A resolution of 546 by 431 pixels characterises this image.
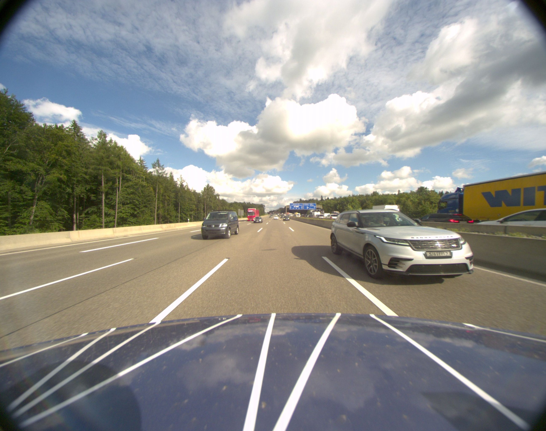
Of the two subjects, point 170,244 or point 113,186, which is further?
point 113,186

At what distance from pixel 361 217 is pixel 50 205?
49.8 metres

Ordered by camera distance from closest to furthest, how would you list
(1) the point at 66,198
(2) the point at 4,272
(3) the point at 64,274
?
(3) the point at 64,274, (2) the point at 4,272, (1) the point at 66,198

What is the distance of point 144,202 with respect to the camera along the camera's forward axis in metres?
56.0

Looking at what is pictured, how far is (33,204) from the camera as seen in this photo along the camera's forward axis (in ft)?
113

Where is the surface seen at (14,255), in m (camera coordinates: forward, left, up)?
(9.72, 13.16, -1.92)

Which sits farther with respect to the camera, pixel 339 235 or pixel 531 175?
pixel 531 175

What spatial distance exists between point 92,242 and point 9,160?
36.0 metres

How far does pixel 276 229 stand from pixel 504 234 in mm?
18202

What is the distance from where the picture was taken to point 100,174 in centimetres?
4575

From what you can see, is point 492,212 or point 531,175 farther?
point 492,212

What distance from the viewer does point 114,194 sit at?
180 ft

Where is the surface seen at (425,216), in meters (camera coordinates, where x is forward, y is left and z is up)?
(44.38, -35.08, 0.34)

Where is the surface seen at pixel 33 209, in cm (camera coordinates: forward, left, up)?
(3161, 3969, 135)

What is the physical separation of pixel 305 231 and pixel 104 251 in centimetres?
1502

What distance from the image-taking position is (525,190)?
1247cm

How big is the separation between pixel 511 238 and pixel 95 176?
76299mm

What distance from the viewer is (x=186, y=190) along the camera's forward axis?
7826cm

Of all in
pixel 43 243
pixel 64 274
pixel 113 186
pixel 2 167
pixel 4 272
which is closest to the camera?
pixel 64 274

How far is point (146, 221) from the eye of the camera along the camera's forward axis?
53362 mm

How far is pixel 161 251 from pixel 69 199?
5062cm

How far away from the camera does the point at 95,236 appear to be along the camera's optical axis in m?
15.1

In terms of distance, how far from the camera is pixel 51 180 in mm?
31253
